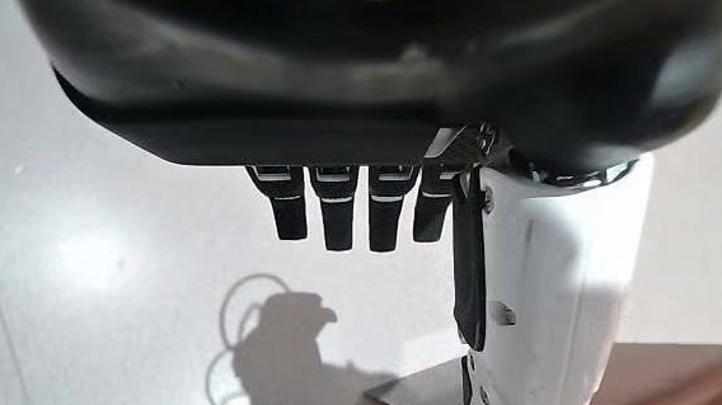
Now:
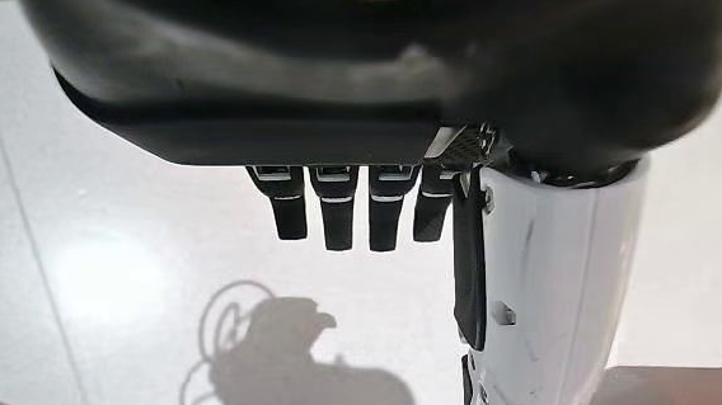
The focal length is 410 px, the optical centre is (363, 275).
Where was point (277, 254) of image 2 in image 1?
[199, 230]
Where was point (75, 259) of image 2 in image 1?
[10, 231]
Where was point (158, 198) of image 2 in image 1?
[89, 177]
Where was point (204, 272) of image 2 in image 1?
[129, 245]
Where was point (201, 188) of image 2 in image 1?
[130, 169]
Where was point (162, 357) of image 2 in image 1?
[88, 319]
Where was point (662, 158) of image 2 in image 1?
hidden
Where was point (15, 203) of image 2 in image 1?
out of view
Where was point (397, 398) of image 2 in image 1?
[302, 358]
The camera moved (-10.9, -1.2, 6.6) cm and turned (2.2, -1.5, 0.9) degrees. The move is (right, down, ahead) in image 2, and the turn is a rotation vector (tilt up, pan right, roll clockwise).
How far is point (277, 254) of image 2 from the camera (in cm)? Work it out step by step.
In image 1: (199, 230)
Lens distortion: small
Without the rotation = (199, 230) rotated by (-2.2, 1.5, -0.9) degrees = (211, 249)
Parallax in x = 211 - 277 = -66 px
Pixels from centre = 211 - 363 = -152 px
Depth = (focal length * move right - pixels from centre * move ahead) / parallax = (410 * (-10.9) - (-152) * 6.6) / (-66) = (-4469 - (-1003.2)) / (-66) = -3465.8 / (-66) = 52.5 cm
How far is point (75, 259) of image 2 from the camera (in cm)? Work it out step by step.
In image 1: (10, 231)
Lens distortion: small
Without the rotation = (10, 231) rotated by (-2.2, 1.5, -0.9) degrees = (29, 253)
Parallax in x = 29 - 75 = -46 px
Pixels from centre = 29 - 363 = -334 px
Depth = (focal length * move right - pixels from centre * move ahead) / parallax = (410 * (-10.9) - (-334) * 6.6) / (-46) = (-4469 - (-2204.4)) / (-46) = -2264.6 / (-46) = 49.2 cm
